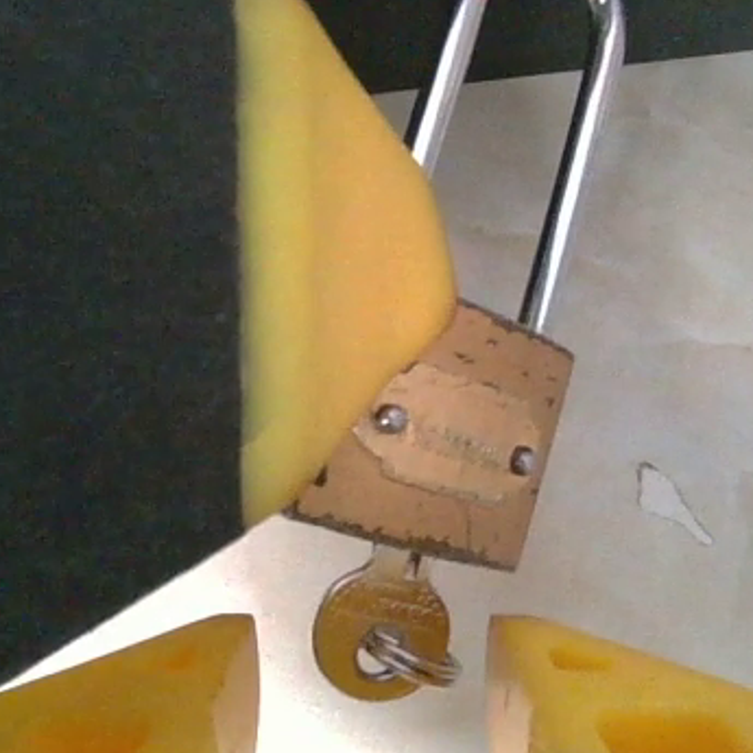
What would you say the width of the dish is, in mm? no dish in this image
Verify: width of the key > 30 mm? (Y/N) N
Where in the image can you see a padlock? x=448, y=439
